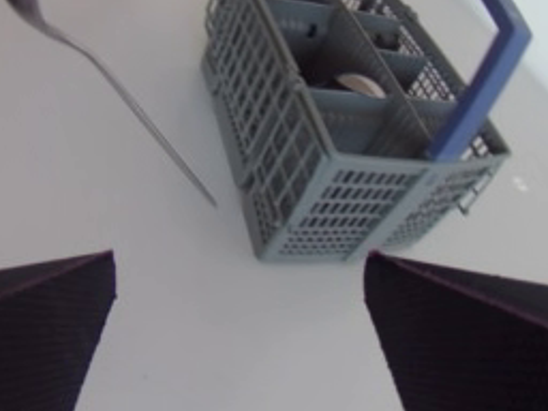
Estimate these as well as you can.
the grey cutlery basket at (x=356, y=198) camera range = 27.8 centimetres
the surface at (x=31, y=202) distance to camera = 28.9 centimetres
the metal spoon at (x=105, y=78) compared to the surface at (x=512, y=97), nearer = The metal spoon at (x=105, y=78)
estimated depth of the surface at (x=230, y=86) = 35.0 centimetres
true distance the grey cutlery basket at (x=356, y=198) to the surface at (x=546, y=50) = 62.5 centimetres
measured depth of the surface at (x=546, y=50) = 68.6 centimetres
camera range to the surface at (x=427, y=65) = 35.7 centimetres
